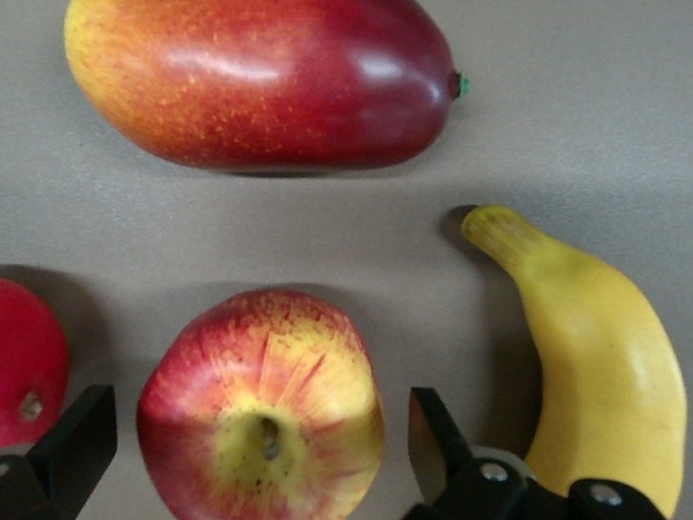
Query: Which has fewer pixel columns between it and the image's right edge: the banana @ (612, 418) or the apple @ (259, 416)?
Result: The banana
Query: If I tell the robot to shift its gripper leftward in the camera frame, will that help it reach the banana @ (612, 418)?
Result: No
